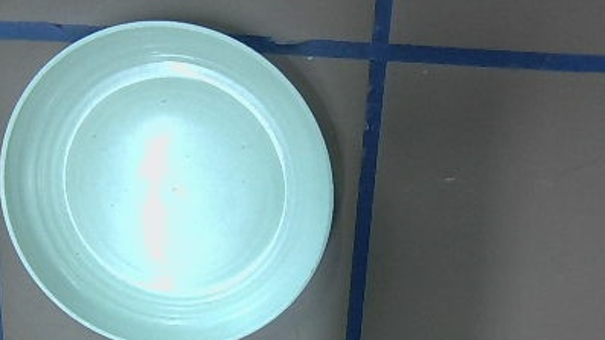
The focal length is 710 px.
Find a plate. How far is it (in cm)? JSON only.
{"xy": [166, 173], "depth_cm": 43.1}
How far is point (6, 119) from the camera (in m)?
0.429
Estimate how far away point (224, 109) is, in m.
0.420
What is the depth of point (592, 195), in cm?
44.2
